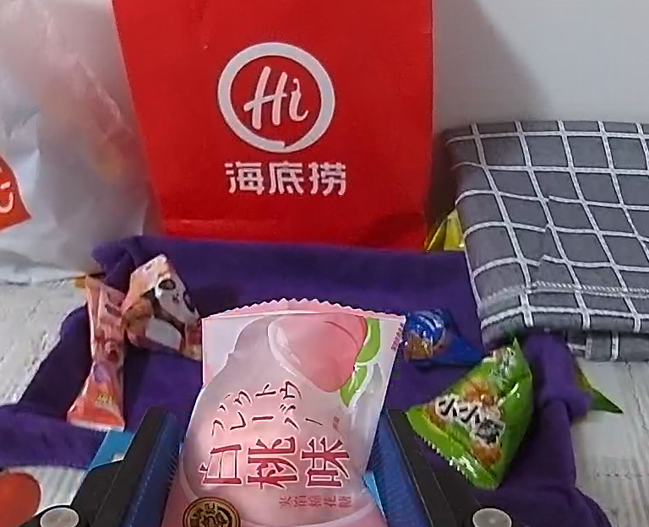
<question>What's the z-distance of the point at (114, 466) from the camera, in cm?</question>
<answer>8.7 cm</answer>
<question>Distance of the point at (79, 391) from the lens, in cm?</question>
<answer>31.8 cm</answer>
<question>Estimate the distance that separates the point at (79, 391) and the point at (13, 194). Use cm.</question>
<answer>18.4 cm</answer>
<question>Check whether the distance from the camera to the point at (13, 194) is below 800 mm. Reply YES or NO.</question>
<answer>YES</answer>
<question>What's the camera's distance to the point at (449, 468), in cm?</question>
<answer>9.2 cm</answer>
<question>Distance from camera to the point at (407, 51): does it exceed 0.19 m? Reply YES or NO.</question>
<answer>YES</answer>
